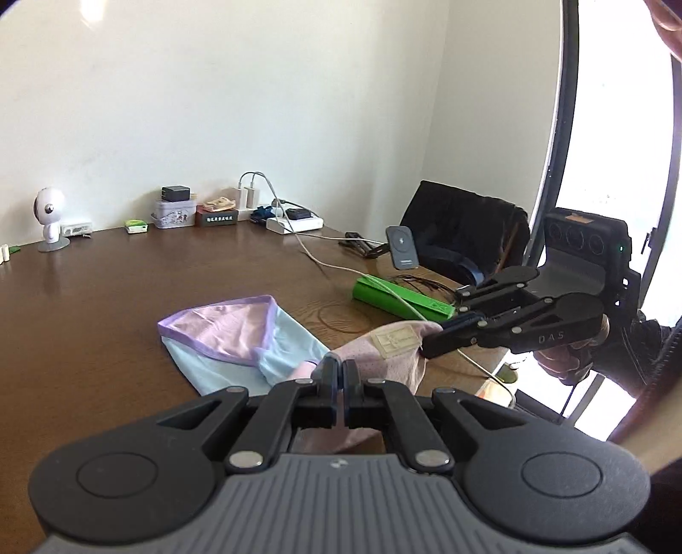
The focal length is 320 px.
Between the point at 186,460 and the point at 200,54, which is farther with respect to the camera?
the point at 200,54

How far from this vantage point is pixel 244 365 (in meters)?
0.321

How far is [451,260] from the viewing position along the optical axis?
0.936 m

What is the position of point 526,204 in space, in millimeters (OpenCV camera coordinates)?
(787, -346, 1151)

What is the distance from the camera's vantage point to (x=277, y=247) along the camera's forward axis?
0.683m

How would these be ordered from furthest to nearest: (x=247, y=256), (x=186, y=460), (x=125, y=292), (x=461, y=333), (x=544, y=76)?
(x=544, y=76) → (x=247, y=256) → (x=125, y=292) → (x=461, y=333) → (x=186, y=460)

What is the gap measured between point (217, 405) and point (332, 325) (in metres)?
0.350

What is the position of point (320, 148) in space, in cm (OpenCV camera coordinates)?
(-6.6, -46.9, 101.7)

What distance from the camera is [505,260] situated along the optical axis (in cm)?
96.2

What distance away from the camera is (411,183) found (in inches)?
56.72

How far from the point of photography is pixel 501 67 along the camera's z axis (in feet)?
3.407

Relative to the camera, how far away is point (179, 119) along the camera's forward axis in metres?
0.666

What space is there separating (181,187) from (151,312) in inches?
18.88

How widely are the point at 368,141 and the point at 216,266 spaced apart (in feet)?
2.858

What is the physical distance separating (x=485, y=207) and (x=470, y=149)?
44.6 cm

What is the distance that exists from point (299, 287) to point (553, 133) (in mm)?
1266

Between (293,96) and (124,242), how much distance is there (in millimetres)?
659

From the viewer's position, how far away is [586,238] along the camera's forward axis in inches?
8.36

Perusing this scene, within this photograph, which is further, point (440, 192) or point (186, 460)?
point (440, 192)

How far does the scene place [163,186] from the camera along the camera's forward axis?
71.4cm

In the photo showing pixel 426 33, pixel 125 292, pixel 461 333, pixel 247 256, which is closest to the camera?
pixel 461 333

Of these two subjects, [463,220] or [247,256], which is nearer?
[247,256]

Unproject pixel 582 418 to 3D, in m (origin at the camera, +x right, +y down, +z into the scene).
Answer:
(1.109, 0.605, 1.054)
